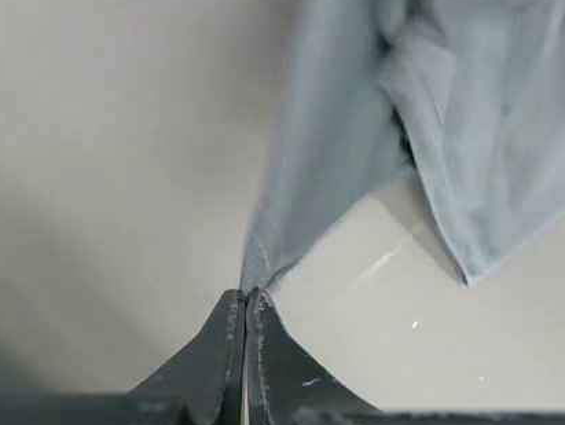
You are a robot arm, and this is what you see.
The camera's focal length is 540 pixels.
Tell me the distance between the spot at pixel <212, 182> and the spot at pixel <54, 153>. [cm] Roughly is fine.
9
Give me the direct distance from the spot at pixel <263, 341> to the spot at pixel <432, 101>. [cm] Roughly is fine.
22
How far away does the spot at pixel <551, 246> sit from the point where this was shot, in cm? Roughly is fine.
31
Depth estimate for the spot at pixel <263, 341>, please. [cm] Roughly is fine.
10
